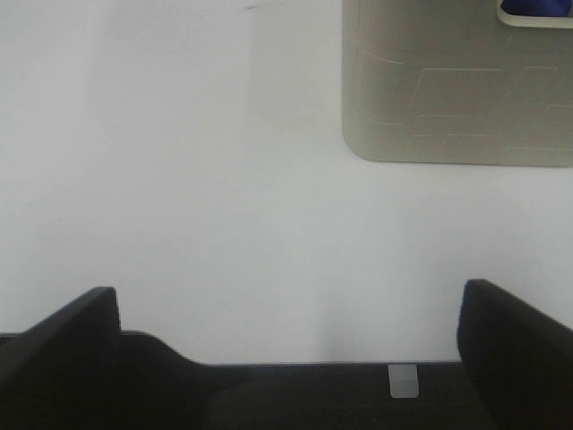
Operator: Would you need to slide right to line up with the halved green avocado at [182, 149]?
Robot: No halved green avocado in this image
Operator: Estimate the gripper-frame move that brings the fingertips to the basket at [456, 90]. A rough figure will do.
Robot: Right by 0.10 m; up by 0.04 m; forward by 0.15 m
